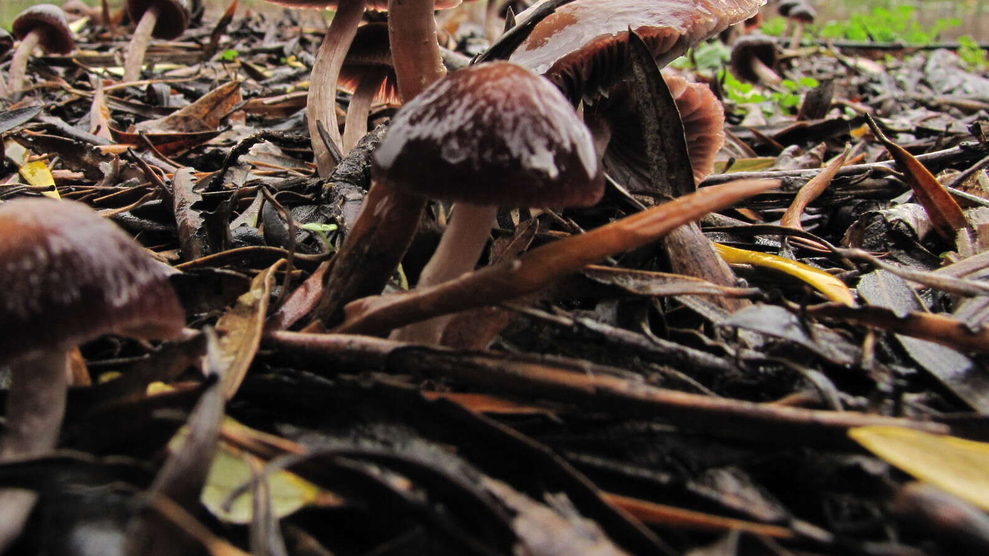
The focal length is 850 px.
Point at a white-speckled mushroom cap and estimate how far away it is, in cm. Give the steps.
Pixel: (492, 143)
Endpoints: (388, 133), (594, 153)
Apparent size = sqrt((594 - 388)^2 + (153 - 133)^2) = 207 px
Physical size ≈ 2.1 cm
Distance from the camera = focal length * physical size / apparent size = 850 * 2.1 / 207 = 8.6 cm
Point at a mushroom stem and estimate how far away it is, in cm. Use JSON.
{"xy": [8, 502], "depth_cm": 7.3}
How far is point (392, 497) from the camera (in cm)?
7.5
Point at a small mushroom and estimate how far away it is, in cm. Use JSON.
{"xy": [23, 329], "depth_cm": 7.4}
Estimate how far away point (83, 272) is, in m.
0.078
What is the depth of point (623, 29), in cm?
10.9
